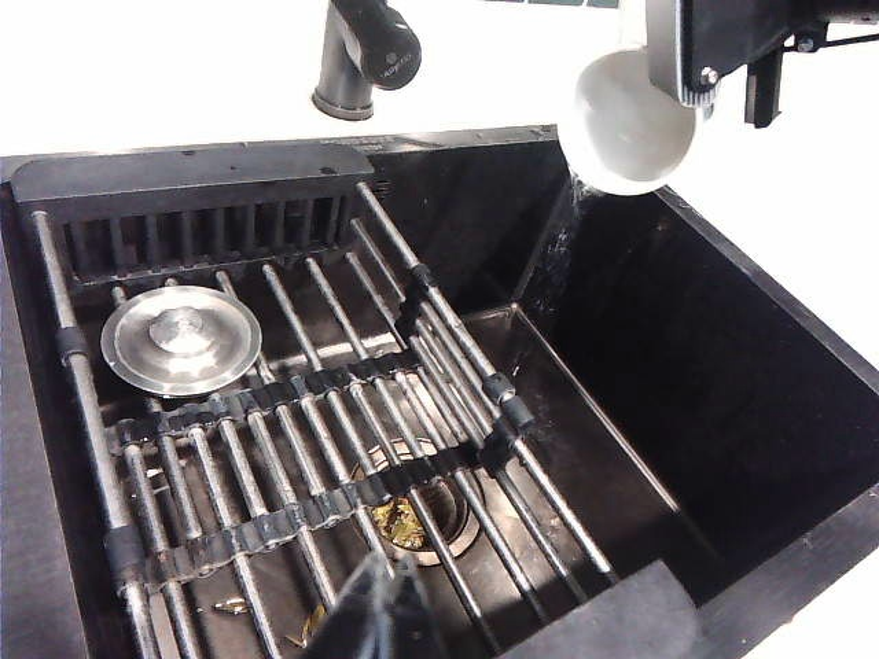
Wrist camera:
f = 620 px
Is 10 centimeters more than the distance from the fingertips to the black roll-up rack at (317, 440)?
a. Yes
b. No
b

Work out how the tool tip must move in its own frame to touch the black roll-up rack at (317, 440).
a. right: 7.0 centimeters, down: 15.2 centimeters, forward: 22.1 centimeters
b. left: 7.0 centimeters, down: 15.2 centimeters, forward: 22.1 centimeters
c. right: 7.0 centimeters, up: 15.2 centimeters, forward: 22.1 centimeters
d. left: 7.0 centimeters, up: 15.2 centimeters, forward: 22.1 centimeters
b

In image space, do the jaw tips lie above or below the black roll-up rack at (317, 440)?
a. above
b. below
b

